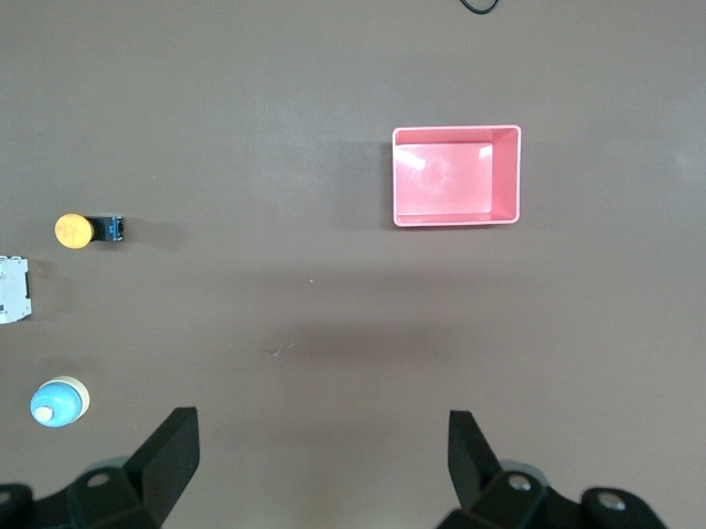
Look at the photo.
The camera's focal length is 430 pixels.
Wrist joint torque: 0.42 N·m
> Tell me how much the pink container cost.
I can't tell what the pink container cost, because a photo doesn't show its price.
> Report the depth value at the surface at (610, 501).
roughly 9.5 cm
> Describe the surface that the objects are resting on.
The objects are on a plain, smooth grey-brown surface.
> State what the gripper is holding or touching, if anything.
The gripper isn't holding anything; its black fingers are apart with nothing between them.
> i need the depth for the pink-red box near (457, 176)
roughly 54.7 cm
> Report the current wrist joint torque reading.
The wrist joint torque reading is 0.42 N·m.
> Compared with the yellow button near (75, 229), is the surface at (334, 379) farther from the camera? Return a boolean.
true
